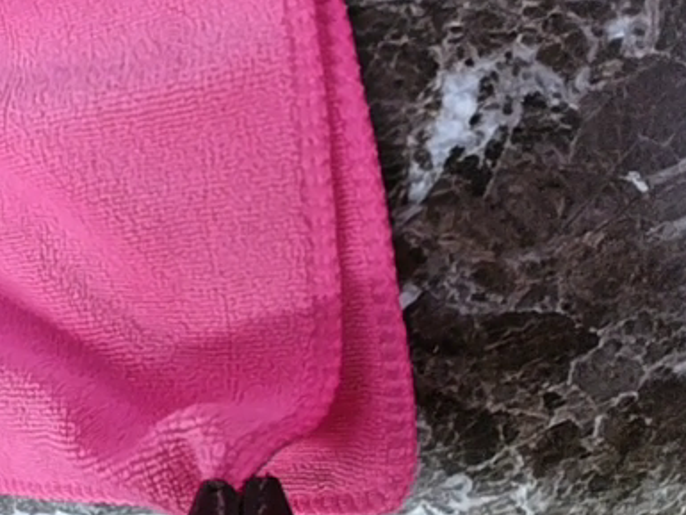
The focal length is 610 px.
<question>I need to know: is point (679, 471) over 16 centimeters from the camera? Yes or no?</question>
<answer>No</answer>
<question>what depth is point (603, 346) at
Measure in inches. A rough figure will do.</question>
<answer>5 inches</answer>
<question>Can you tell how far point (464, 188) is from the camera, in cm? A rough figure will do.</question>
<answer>11 centimeters</answer>
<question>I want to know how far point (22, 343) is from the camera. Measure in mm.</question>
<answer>135 millimeters</answer>
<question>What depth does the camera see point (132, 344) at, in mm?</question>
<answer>131 millimeters</answer>
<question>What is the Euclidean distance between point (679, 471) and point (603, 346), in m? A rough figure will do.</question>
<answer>0.04 meters</answer>
